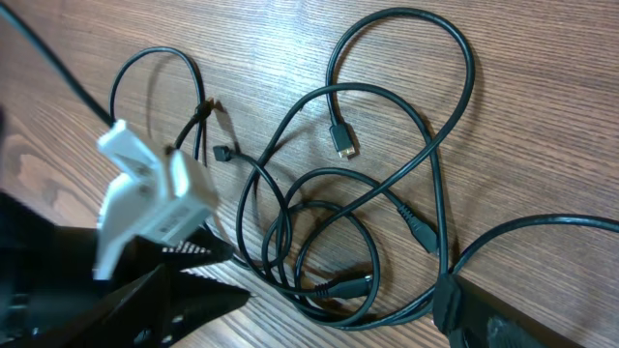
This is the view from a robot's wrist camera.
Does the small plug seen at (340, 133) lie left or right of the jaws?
right
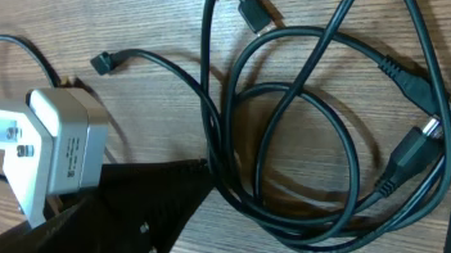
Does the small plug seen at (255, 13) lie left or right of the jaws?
left
